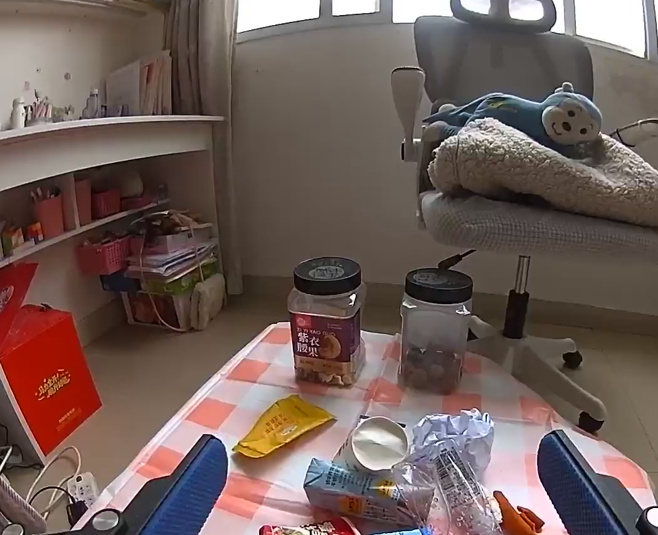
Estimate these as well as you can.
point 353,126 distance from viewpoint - 131.9 cm
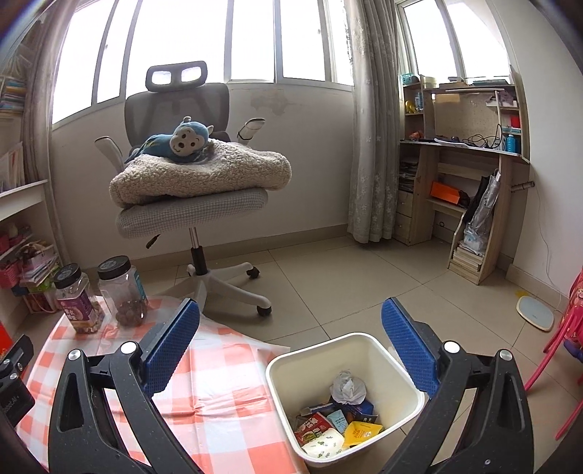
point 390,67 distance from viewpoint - 103.2 cm
